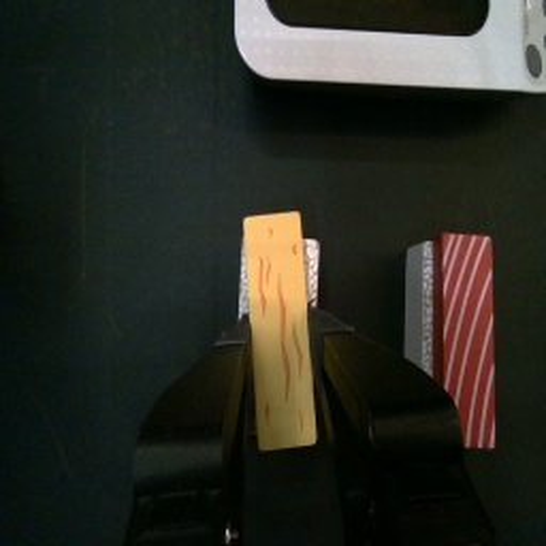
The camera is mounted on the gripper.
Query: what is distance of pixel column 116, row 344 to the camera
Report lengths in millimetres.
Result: 177 millimetres.
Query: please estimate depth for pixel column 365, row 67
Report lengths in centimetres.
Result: 16.0 centimetres.
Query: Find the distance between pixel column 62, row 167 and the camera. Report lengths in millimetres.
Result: 180 millimetres.
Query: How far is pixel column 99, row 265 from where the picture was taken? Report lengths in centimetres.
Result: 17.9 centimetres.
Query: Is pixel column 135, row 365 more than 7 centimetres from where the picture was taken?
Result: Yes.
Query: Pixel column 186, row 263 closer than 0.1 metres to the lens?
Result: No.
